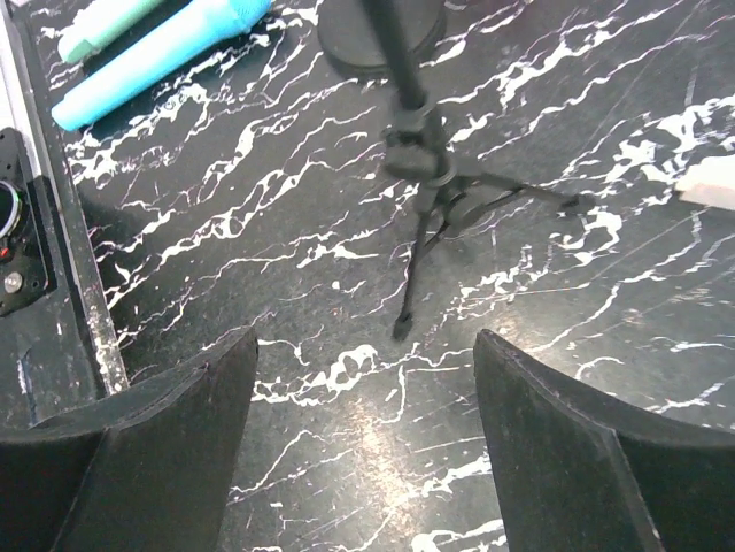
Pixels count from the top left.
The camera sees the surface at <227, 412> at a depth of 0.120 m.
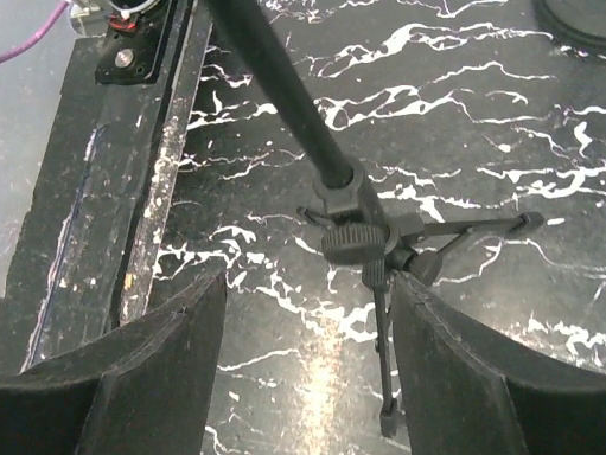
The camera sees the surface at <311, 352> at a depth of 0.319 m.
